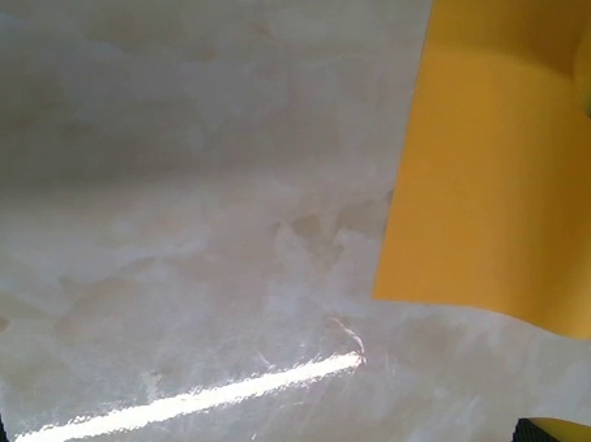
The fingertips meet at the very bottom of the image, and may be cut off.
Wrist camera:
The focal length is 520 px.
How far do I need to slide sideways to line up with the curled paper @ (504, 184)? Answer in millimeters.
93 mm to the right.
Does the TCP fall short of the curled paper @ (504, 184) after 200 mm along its heading?
No.
